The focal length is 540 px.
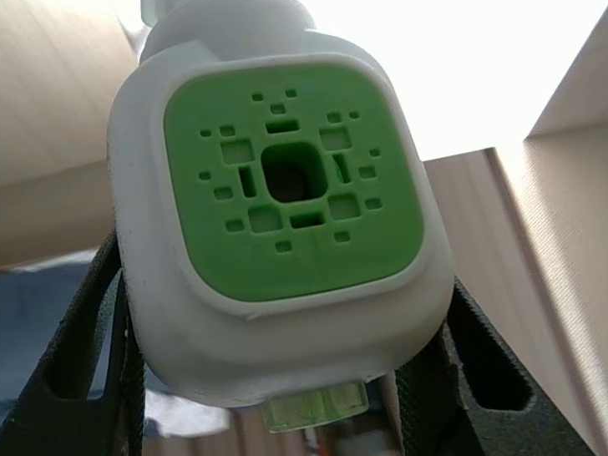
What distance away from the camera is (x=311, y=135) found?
0.092 metres

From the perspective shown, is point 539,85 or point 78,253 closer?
point 539,85

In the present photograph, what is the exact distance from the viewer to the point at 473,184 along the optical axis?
33.9 centimetres

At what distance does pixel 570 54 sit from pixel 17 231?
157.8cm

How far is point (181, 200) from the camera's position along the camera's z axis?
83 millimetres

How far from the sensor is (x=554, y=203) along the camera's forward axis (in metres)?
0.338

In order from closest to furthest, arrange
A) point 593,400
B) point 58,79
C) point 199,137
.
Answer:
point 199,137, point 593,400, point 58,79

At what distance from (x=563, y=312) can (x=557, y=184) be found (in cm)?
8.0

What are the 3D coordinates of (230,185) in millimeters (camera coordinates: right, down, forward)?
(-12, -7, 86)

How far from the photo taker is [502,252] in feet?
1.050

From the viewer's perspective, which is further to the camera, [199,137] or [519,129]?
[519,129]

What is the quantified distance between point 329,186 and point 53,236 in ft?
5.236

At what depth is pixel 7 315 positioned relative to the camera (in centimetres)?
131.9

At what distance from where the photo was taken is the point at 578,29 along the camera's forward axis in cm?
28.1

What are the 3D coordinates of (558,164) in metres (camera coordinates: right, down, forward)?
(0.149, -0.037, 0.351)

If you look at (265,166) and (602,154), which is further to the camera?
(602,154)

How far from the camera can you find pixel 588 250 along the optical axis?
1.073 feet

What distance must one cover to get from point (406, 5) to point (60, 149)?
144.3 centimetres

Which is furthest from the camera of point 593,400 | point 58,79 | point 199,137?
point 58,79

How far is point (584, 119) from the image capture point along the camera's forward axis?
1.176ft

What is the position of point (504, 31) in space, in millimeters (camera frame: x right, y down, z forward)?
(89, -89, 266)

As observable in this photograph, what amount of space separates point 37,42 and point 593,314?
1198 mm

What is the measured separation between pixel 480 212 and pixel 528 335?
7.3 centimetres
